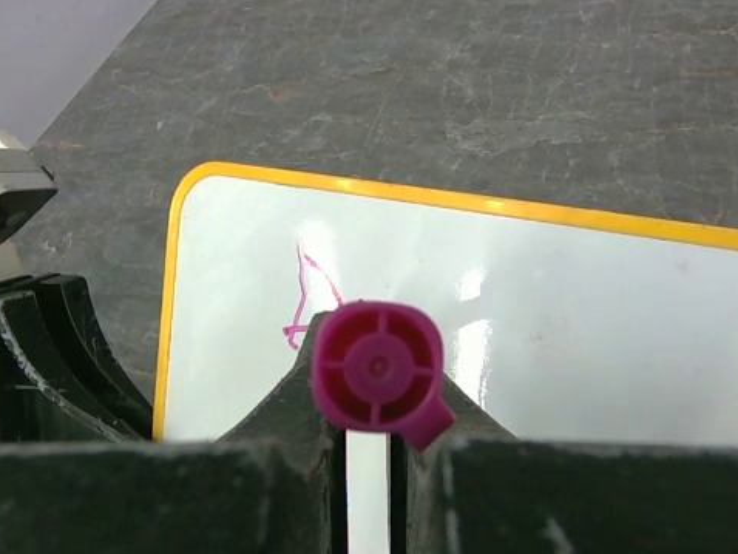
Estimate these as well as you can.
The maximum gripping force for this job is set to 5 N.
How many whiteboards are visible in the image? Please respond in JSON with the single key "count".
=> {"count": 1}
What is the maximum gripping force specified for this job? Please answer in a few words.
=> 5 N.
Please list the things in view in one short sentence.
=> The view contains a pink-purple marker, dark gripper fingers, a white board with a yellow-orange border, pink lines on the board, a grey stone-like surface, and a partly visible black and grey object at the left.
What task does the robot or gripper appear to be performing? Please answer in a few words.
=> Drawing on a whiteboard.
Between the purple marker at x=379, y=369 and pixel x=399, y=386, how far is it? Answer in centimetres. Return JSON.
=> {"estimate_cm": 0.3}
